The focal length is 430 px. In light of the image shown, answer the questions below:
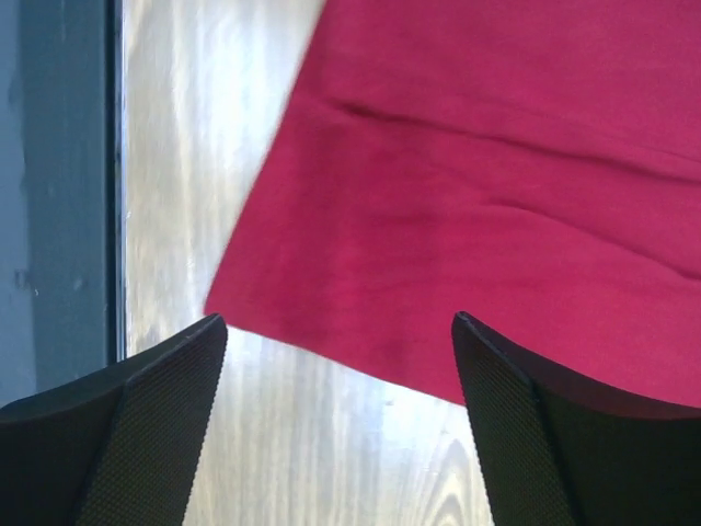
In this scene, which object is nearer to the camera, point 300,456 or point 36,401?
point 36,401

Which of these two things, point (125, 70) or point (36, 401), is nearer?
point (36, 401)

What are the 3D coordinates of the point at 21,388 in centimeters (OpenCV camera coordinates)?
(-18.1, 6.7, 23.2)

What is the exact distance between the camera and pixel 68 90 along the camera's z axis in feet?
0.677

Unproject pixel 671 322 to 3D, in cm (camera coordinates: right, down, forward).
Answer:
(17.1, 3.1, 22.8)

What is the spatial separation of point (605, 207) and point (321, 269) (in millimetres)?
147

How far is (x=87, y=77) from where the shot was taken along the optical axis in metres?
0.205

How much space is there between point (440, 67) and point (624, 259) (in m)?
0.135

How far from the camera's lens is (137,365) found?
0.100 meters

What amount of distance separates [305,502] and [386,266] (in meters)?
0.147

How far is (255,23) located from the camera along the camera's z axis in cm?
20.2

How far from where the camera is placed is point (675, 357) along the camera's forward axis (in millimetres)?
232

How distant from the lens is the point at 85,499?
7.4 centimetres

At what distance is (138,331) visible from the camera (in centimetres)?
22.8

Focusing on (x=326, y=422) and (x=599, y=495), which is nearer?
(x=599, y=495)

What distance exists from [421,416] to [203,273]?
5.59 inches

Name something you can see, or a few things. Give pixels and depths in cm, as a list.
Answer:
- red soft cloth t-shirt (493, 164): 21.2 cm
- pale wooden bench (186, 143): 21.2 cm
- grey flat strip (55, 164): 21.3 cm

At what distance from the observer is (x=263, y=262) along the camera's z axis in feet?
0.711
